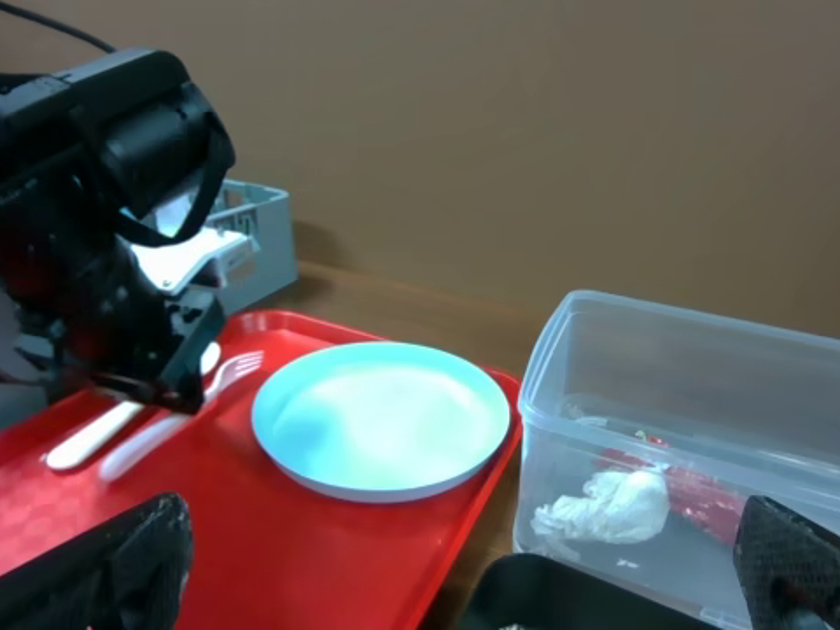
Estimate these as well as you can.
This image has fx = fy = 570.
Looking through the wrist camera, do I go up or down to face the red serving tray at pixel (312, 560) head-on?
down
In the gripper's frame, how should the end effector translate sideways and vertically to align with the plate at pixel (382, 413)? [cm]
6.3 centimeters left; 17.6 centimeters down
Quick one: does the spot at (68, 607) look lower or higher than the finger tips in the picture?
lower
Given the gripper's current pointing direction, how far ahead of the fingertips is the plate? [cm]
approx. 28.6 centimeters
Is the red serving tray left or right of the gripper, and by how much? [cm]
8.3 centimeters left
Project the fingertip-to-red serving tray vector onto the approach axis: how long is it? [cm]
approx. 15.0 centimeters
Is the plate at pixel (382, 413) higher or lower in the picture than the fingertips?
higher
